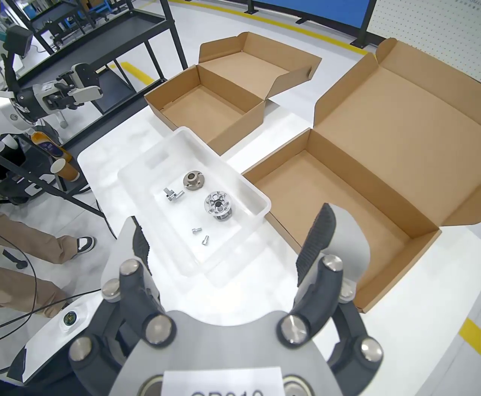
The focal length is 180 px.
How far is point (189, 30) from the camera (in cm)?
196.6
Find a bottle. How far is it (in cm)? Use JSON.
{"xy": [48, 145], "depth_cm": 65.5}
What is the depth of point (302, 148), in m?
0.455
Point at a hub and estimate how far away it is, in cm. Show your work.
Pixel: (193, 181)
Edges: (183, 184), (204, 177)
Span in the image = √((204 - 183)² + (184 - 177)²) = 22 px
Real span ≈ 5.6 cm
Distance = focal length · real span / span in the image = 180 · 5.6 / 22 = 45.8 cm
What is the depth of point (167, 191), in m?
0.452
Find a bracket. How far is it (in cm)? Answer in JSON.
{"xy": [173, 195], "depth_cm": 44.5}
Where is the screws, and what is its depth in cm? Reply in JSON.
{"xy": [205, 240], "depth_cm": 39.9}
